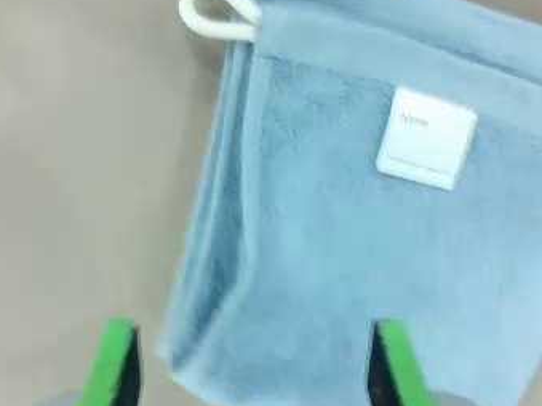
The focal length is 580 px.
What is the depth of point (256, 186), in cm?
21.8
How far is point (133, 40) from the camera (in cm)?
21.8
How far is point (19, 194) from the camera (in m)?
0.243
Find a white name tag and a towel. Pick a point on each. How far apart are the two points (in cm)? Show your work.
White name tag: at (426, 141), depth ≈ 20.6 cm
Towel: at (312, 243), depth ≈ 22.6 cm
Offset across the image ≈ 5.6 cm
Depth offset = 22.6 − 20.6 = 2.0 cm
Distance = √(offset across the image² + depth offset²) = √(5.6² + 2.0²) = 5.9 cm
